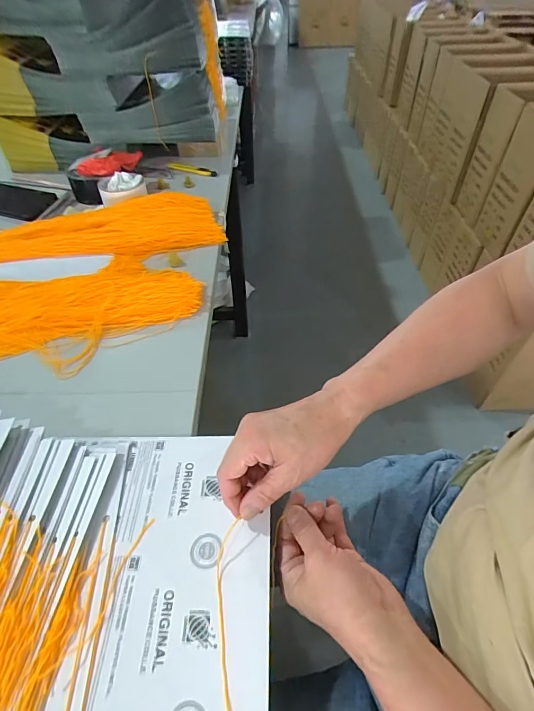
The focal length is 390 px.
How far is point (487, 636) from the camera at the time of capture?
27.1 cm

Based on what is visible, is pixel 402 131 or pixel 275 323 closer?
pixel 275 323

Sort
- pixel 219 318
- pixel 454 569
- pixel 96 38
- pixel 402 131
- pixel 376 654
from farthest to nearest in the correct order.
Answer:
pixel 402 131
pixel 219 318
pixel 96 38
pixel 454 569
pixel 376 654

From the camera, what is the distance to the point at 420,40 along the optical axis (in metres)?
1.635

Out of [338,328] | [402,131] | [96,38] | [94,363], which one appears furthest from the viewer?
[402,131]

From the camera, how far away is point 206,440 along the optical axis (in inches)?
15.88

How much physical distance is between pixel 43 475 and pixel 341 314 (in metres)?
1.431

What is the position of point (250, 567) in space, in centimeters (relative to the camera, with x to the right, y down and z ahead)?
(-1.3, 17.7, 32.5)

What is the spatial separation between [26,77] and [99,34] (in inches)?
6.64

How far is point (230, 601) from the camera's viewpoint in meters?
0.309

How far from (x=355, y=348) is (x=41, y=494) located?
1461 millimetres

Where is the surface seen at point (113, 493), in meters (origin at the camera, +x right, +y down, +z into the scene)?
(-0.144, 0.130, 0.365)

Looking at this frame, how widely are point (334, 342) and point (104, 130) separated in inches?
44.61

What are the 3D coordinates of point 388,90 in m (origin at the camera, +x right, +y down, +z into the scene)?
(0.649, -1.421, 2.106)

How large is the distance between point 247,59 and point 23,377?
1.281 m

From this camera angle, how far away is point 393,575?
0.377 m

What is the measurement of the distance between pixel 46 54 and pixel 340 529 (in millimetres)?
975

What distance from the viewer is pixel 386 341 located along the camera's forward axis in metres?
0.369

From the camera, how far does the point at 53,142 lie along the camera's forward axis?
2.726 ft

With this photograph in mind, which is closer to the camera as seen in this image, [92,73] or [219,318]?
[92,73]

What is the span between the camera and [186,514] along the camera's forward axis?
0.356 meters

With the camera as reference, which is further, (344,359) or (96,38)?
(344,359)

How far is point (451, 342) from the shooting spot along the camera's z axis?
35.3cm
